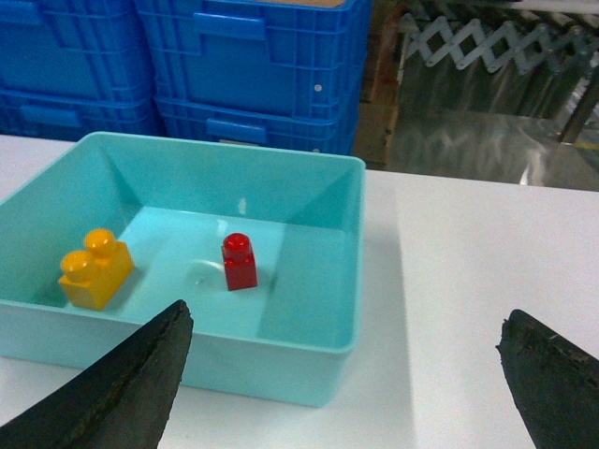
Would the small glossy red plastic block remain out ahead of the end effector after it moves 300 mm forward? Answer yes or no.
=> no
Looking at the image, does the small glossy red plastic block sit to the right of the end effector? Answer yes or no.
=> no
